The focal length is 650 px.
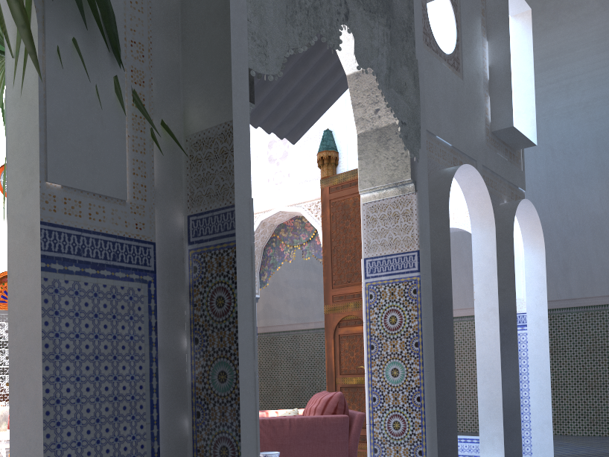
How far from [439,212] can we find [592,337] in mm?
4013

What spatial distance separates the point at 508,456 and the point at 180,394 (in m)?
2.73

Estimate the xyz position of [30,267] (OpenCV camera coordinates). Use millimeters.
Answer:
(-650, 91, 1544)

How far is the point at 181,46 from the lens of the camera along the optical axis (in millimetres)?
2266

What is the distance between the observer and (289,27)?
2.26 m

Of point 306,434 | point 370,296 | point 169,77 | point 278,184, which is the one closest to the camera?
point 169,77

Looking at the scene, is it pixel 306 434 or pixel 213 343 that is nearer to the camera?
pixel 213 343

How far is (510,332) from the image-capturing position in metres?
4.09

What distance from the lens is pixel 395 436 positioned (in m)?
2.73

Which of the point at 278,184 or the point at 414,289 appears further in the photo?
the point at 278,184

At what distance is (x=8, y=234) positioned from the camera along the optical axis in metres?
1.62

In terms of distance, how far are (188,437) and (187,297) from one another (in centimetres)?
44

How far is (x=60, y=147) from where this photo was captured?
1.79 metres

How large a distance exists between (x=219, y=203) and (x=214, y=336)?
41 cm

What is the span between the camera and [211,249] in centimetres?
205

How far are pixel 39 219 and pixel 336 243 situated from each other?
434cm

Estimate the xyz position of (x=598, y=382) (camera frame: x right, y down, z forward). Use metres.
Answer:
(2.97, 1.53, 6.47)

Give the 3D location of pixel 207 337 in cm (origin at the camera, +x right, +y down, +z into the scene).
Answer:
(-30, 33, 200)

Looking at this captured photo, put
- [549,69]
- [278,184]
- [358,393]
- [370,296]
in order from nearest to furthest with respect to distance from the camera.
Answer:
[370,296], [358,393], [278,184], [549,69]

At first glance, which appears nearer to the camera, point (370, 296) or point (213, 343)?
point (213, 343)

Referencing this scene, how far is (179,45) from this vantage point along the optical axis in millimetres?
2262

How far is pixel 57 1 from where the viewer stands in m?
1.88

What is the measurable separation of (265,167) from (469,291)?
2767mm
